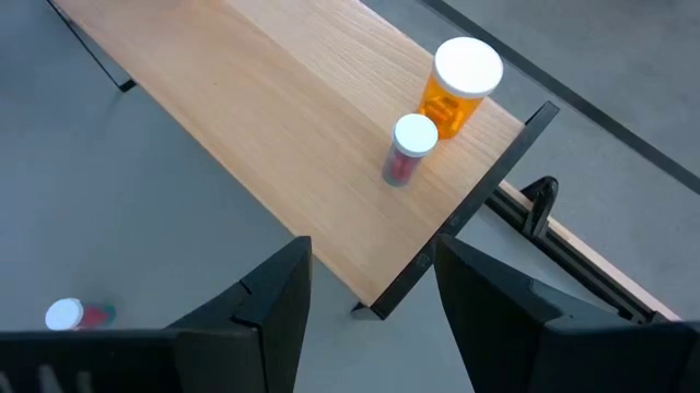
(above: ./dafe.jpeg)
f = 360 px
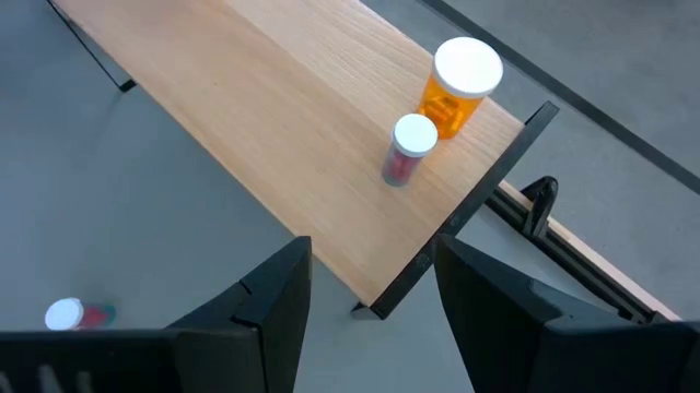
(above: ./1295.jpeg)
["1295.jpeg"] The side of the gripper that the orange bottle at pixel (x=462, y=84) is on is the right.
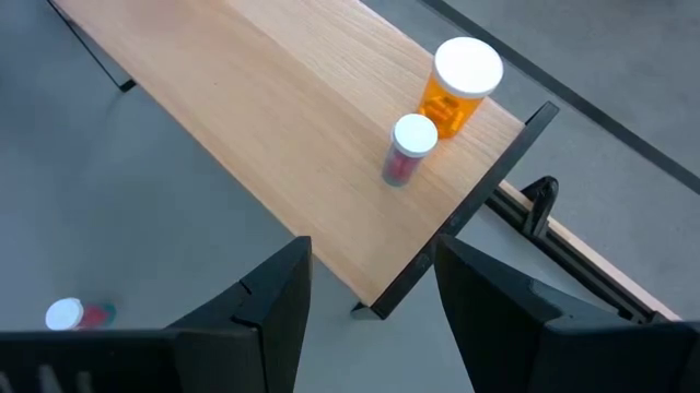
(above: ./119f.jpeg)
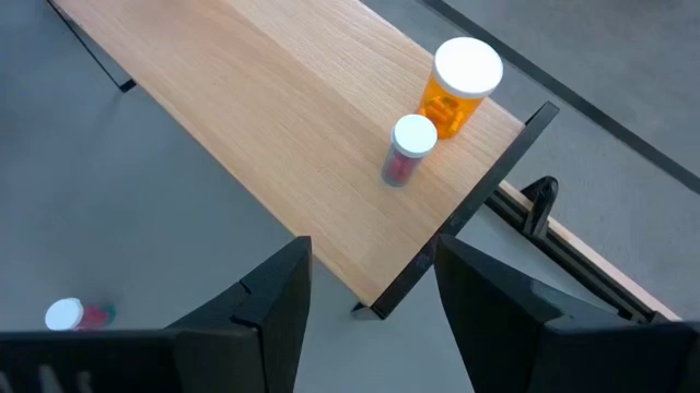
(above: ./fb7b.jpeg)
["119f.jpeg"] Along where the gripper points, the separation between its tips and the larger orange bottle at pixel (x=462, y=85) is 5.3 inches.
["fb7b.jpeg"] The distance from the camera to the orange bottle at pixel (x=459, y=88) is 8.7 inches.
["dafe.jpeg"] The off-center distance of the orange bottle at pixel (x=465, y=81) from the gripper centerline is 2.5 inches to the right.
